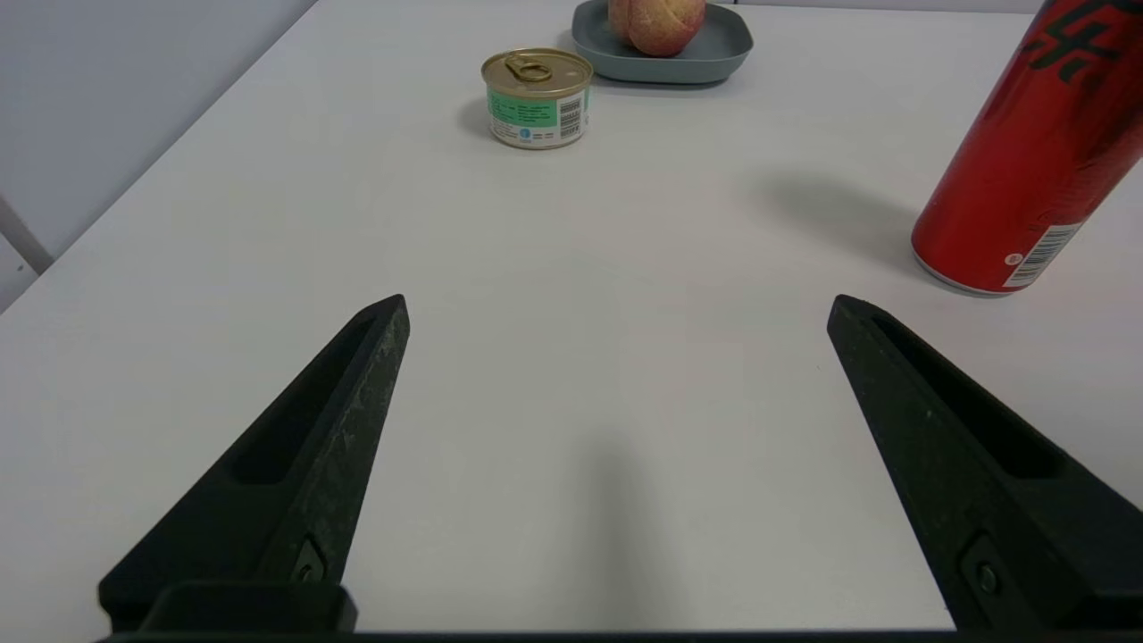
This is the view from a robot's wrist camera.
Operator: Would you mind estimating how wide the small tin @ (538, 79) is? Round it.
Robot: Somewhere near 6 centimetres.
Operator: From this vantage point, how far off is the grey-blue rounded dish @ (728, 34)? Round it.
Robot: I'd estimate 45 centimetres.
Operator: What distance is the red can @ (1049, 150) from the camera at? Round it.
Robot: 22 centimetres.
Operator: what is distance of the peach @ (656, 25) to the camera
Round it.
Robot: I'd estimate 41 centimetres.
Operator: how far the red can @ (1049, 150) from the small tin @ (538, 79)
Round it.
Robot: Looks like 25 centimetres.
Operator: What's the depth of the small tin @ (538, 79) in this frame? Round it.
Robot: That's 34 centimetres.
